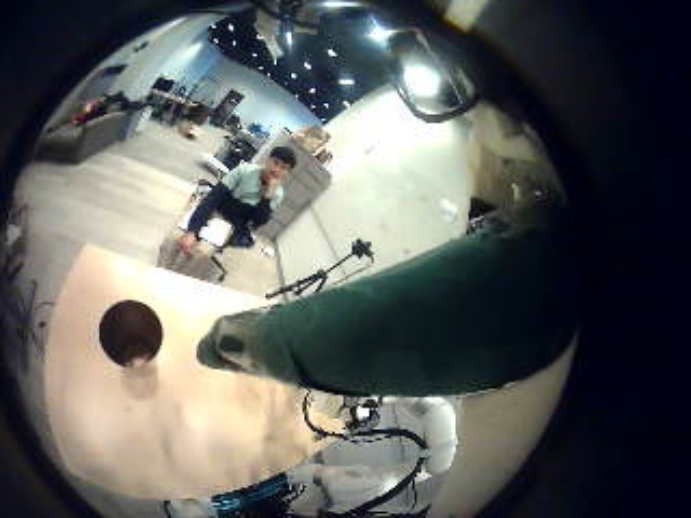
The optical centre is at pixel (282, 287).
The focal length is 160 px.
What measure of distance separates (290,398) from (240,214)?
3.984ft

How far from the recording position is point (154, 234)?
118.3 centimetres

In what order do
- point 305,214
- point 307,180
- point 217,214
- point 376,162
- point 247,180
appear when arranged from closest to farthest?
point 247,180, point 217,214, point 376,162, point 307,180, point 305,214

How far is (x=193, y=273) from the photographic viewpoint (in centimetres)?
96.6

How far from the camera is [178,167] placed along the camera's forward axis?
1.840 m

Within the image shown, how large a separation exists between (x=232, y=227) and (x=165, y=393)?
1136 millimetres

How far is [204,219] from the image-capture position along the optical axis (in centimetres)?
90.1

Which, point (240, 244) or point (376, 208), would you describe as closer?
point (376, 208)

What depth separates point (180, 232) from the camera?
84.4 centimetres

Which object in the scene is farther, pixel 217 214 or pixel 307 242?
pixel 307 242

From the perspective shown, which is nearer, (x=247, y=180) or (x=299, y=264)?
(x=247, y=180)

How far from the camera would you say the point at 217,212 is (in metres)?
1.095

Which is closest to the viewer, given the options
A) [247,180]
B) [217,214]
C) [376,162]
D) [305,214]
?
[247,180]

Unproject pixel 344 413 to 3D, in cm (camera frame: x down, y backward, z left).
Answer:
(24.8, -25.4, -11.5)

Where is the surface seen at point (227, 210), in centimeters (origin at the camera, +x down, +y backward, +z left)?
(-57.6, -109.4, 43.1)

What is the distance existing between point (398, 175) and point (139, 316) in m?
2.113

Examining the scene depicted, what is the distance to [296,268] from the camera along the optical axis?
2020mm

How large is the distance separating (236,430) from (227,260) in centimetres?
161.6

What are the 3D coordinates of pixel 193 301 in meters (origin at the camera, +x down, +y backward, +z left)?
(0.050, -0.537, 0.336)

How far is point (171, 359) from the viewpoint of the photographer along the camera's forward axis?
388 mm

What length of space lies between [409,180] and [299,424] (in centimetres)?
207.5

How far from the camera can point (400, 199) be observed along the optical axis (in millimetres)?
1191

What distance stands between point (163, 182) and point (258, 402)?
2508 mm
